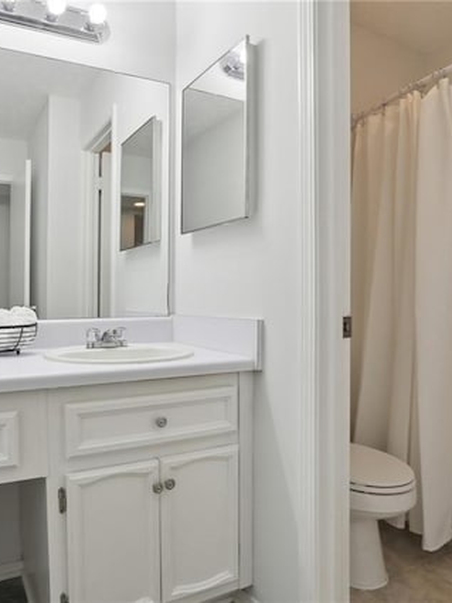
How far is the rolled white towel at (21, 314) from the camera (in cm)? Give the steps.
Edges: (9, 316), (37, 316)
Physical size ≈ 9.7 cm
Apparent size = 37 - 9 = 28 px
Focal length ≈ 450 px
Distance = focal length * physical size / apparent size = 450 * 9.7 / 28 = 155.9 cm
